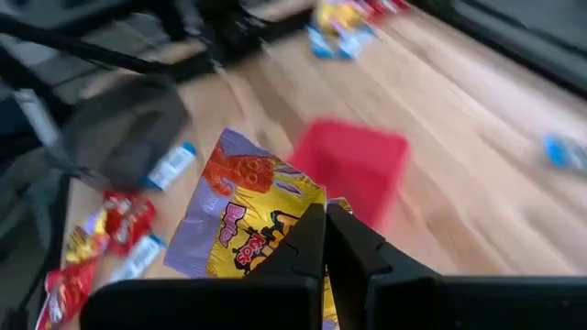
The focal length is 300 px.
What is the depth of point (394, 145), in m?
0.344
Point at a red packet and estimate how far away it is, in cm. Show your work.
Position in the image: (131, 210)
Opposite edges: (106, 224), (151, 221)
Size in the image = √((151 - 106)² + (224 - 221)²) = 45 px
Physical size ≈ 6.4 cm
Distance from the camera = focal length × physical size / size in the image = 300 × 6.4 / 45 = 42.7 cm
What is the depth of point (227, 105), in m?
0.540
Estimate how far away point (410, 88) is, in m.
0.471
